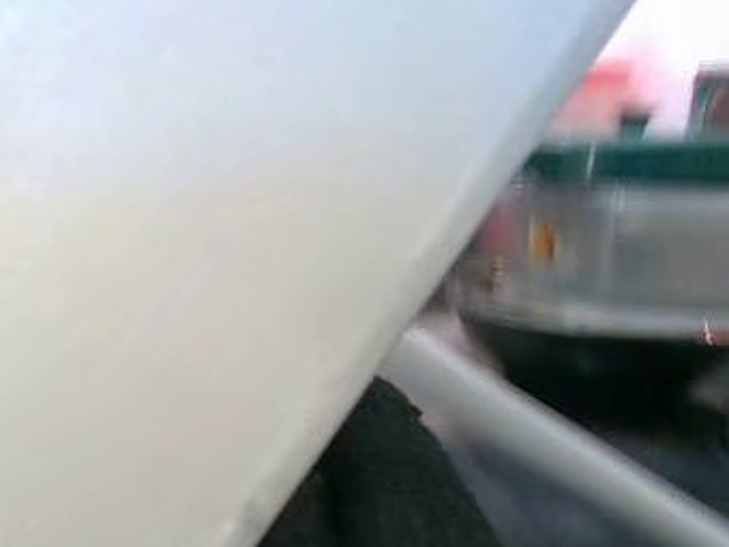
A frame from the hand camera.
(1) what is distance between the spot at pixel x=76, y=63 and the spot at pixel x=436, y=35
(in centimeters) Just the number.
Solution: 2.8
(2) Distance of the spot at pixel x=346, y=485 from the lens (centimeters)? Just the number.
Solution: 6.7
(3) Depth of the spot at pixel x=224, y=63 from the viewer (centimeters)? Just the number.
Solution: 6.8
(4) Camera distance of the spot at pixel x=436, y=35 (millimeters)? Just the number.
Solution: 69
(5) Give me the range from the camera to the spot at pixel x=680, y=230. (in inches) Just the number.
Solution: 40.6
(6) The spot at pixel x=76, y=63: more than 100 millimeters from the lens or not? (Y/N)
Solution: N
